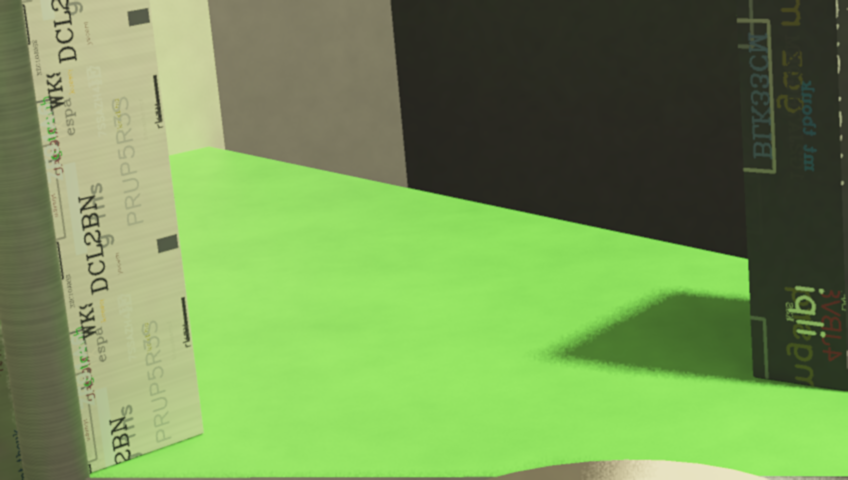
Question: What is the depth value of the surface at x=597, y=88 in mm? Digits only.
Answer: 1156

Question: Tell me if the surface at x=368, y=118 is beyond 8000 mm from the camera.
Answer: No

Question: Along the viewing direction, how far away is the surface at x=740, y=280 in mm? Digits only.
Answer: 812

